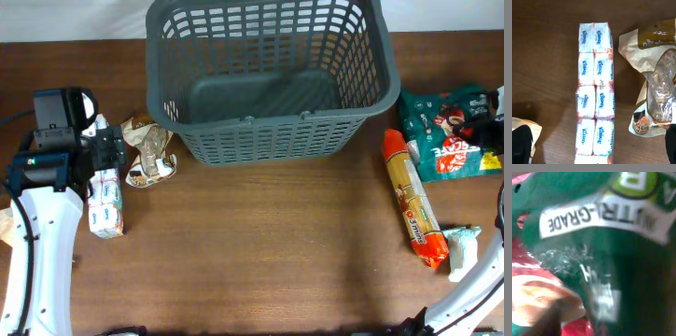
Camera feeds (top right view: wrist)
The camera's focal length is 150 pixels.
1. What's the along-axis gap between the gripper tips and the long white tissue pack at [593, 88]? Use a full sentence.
The fingertips would draw level with the long white tissue pack at [593, 88] after a forward move of 14.8 centimeters.
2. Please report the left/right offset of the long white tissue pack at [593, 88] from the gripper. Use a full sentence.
The TCP must translate sideways to align with the long white tissue pack at [593, 88], by 1.6 centimeters left.
